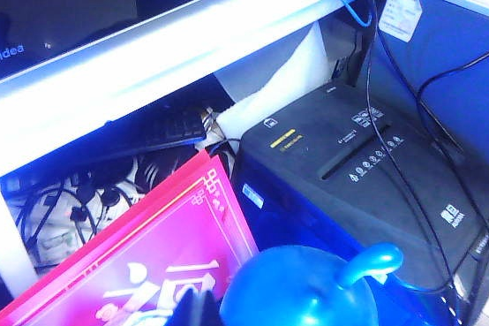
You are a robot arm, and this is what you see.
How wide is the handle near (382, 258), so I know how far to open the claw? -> roughly 2.4 cm
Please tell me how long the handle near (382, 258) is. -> roughly 7.0 cm
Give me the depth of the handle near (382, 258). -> roughly 38.1 cm
